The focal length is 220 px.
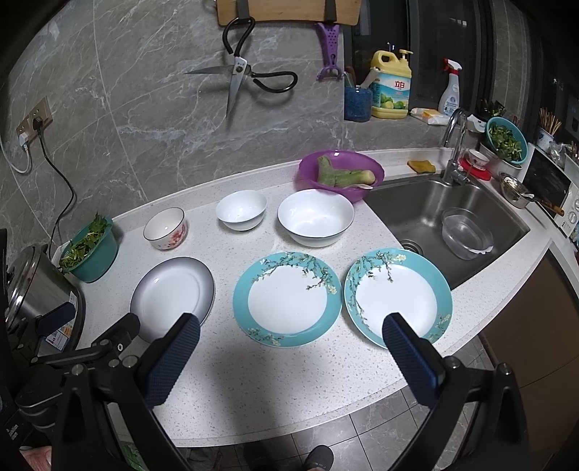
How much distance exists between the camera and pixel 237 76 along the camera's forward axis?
34.8cm

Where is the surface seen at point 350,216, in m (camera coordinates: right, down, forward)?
(0.126, -0.067, 0.438)

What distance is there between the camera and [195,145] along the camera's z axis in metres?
0.46

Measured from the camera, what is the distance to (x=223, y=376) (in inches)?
11.07

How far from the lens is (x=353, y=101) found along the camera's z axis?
47.9cm

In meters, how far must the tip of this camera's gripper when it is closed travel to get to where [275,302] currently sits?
0.24

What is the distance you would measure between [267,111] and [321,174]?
0.669 ft

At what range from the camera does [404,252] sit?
38.4 centimetres

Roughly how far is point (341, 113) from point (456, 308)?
540 millimetres

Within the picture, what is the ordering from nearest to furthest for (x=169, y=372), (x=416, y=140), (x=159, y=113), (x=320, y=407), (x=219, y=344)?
(x=169, y=372)
(x=320, y=407)
(x=219, y=344)
(x=159, y=113)
(x=416, y=140)

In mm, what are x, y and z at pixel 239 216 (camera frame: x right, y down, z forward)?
(-125, -80, 529)

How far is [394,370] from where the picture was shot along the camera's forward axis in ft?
0.88

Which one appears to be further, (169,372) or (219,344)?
(219,344)

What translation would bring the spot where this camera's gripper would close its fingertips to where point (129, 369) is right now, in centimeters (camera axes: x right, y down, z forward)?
(-6.2, 0.9, -7.2)

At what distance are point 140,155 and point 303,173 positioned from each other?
1.363 feet

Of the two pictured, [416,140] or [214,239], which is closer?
[214,239]

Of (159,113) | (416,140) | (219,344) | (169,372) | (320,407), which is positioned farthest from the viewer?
(416,140)

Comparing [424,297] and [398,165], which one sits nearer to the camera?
[424,297]

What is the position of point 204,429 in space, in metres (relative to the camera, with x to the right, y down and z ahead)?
(-0.125, 0.262, 0.222)

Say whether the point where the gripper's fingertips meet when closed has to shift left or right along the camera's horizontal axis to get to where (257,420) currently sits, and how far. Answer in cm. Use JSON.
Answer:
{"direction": "left", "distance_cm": 4.7}

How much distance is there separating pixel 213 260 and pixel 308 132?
0.40m

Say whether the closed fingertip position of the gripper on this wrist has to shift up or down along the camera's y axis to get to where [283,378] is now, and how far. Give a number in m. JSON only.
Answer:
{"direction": "down", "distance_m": 0.150}

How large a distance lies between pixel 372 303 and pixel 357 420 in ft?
2.79

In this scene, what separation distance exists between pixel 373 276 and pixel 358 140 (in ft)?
1.40

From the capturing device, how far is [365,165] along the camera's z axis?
54.1 centimetres

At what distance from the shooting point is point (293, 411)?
0.800ft

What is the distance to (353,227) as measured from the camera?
0.48 m
